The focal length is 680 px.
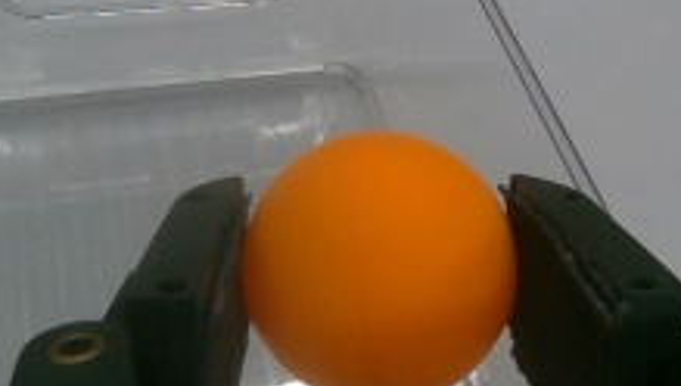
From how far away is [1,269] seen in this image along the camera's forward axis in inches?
7.49

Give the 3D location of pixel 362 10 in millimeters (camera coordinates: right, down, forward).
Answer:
(8, -74, 274)

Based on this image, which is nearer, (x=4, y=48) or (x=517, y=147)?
(x=4, y=48)

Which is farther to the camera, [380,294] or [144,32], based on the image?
[144,32]

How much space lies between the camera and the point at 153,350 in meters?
0.071

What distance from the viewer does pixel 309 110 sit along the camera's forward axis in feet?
0.793

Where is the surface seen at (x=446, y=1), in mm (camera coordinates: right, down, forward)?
(44, -81, 287)

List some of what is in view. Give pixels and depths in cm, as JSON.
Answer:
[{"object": "orange ball", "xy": [374, 269], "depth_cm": 7.6}]

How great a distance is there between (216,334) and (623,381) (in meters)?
0.043

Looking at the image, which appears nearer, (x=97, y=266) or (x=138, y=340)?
(x=138, y=340)

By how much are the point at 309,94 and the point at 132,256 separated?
0.088 meters

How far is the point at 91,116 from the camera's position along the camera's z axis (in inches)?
8.73

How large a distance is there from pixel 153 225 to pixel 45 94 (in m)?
0.061

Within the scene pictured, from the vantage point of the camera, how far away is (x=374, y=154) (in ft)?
0.270

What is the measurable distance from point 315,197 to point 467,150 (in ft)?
0.580

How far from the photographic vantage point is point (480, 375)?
0.203 m

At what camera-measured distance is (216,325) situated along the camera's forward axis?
7.6cm

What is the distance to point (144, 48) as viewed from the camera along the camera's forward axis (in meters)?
0.240
